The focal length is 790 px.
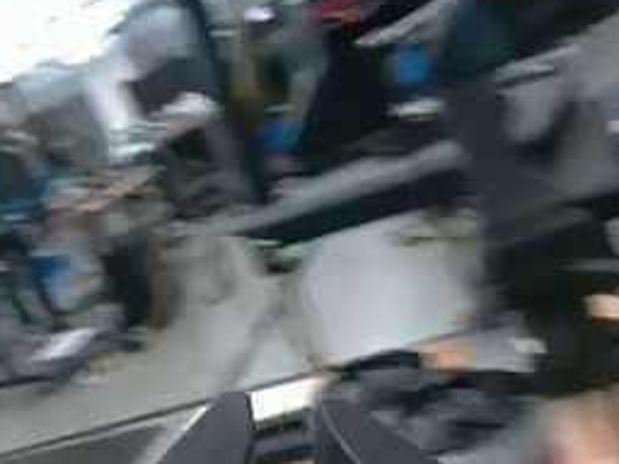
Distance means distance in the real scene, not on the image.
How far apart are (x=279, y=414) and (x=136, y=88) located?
4.487 metres

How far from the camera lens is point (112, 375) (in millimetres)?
3957

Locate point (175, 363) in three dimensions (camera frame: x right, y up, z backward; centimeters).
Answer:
(-66.3, -64.8, -377.2)

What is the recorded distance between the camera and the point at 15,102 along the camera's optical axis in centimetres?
458.2

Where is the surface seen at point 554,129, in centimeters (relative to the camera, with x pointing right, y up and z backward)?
(32.1, 13.4, -109.9)

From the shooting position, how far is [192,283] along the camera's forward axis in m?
4.986

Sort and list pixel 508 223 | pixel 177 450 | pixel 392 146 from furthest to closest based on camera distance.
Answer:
pixel 392 146 > pixel 508 223 > pixel 177 450

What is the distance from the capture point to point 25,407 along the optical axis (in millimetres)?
4005

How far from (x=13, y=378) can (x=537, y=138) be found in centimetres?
393.8

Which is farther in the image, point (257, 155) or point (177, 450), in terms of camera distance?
point (257, 155)

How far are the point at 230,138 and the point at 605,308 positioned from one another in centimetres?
62.8

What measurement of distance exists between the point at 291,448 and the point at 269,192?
0.553 meters

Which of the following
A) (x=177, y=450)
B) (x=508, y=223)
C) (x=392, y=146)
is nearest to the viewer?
(x=177, y=450)

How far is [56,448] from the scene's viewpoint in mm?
3291

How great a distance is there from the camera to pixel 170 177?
201.75 inches

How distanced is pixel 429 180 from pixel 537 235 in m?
0.431

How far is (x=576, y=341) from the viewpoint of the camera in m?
0.650

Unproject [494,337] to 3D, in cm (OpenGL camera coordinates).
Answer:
(17.4, -10.2, -77.1)

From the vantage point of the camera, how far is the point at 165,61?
509.2cm

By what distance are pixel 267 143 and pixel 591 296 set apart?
65.1cm

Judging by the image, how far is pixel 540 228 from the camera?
1.995 ft

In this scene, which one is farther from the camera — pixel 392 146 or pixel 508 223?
pixel 392 146

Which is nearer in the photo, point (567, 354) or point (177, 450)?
point (177, 450)
